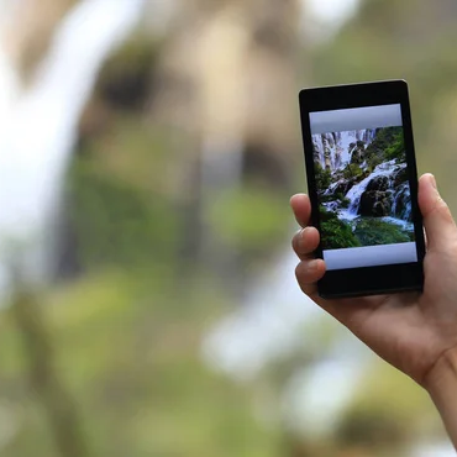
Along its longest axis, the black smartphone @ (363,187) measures 5.4 in.
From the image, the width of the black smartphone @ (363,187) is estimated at 2.7 in.
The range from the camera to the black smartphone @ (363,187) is 29.2 in.
